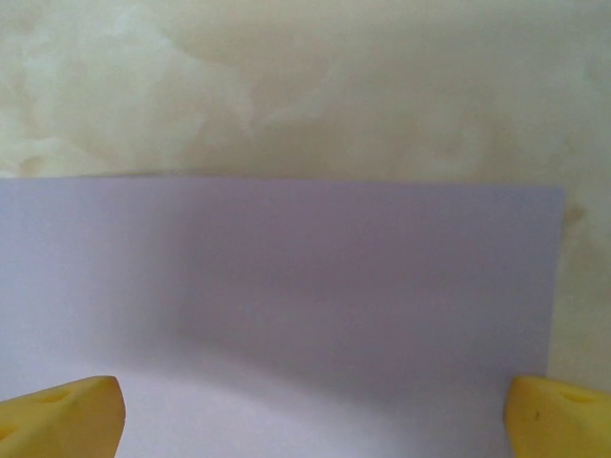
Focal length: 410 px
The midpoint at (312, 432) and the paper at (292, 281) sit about 4 centimeters from each other.
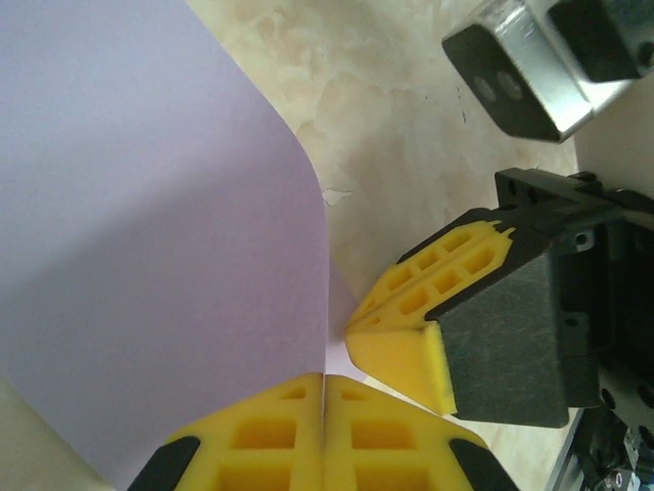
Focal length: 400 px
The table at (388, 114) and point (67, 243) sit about 14 centimeters from each other.
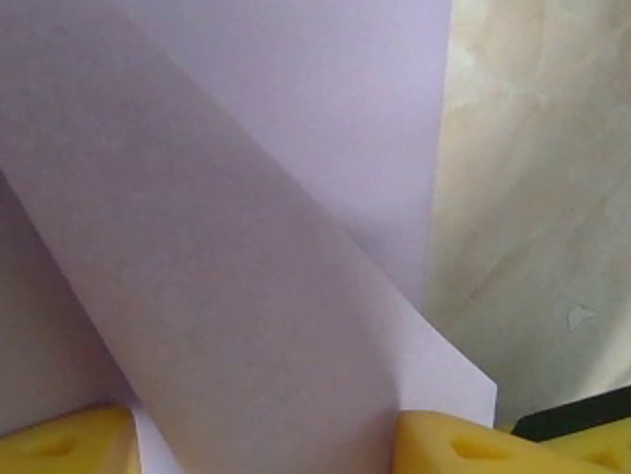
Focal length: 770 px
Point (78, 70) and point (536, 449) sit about 6 centimeters from each other.
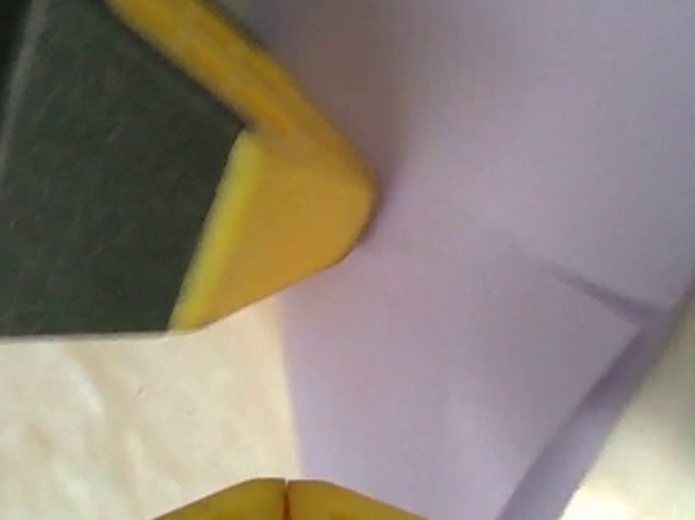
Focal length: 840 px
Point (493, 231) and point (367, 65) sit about 4 centimeters from each other.
